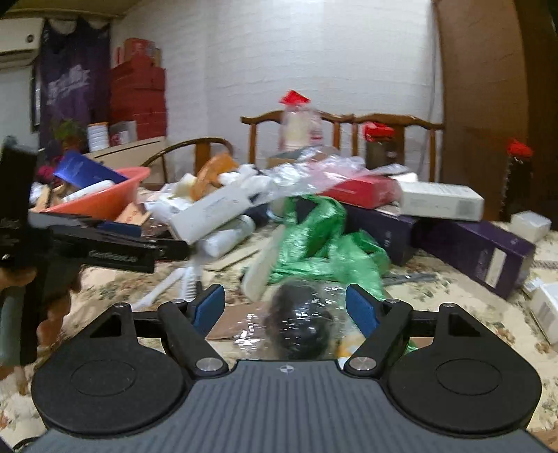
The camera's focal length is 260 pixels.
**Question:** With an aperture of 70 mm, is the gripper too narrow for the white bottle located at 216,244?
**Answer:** no

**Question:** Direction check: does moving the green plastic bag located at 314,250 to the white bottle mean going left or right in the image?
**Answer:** left

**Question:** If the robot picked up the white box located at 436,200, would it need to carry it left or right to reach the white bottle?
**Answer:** left

